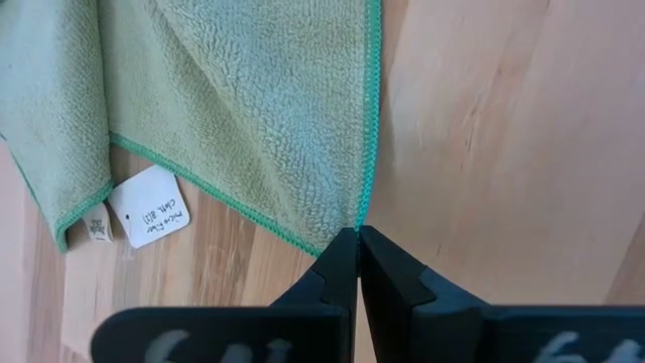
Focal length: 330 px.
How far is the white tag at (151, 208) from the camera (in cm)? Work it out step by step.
Physical size ≈ 3.7 cm
Edge pixels: (135, 175), (165, 235)
Size in the image = √((165 - 135)² + (235 - 175)²) = 67 px
Depth = focal length × physical size / size in the image = 330 × 3.7 / 67 = 18.2 cm
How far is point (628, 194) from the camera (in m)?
0.101
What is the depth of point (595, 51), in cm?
10.0
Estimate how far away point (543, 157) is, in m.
0.108
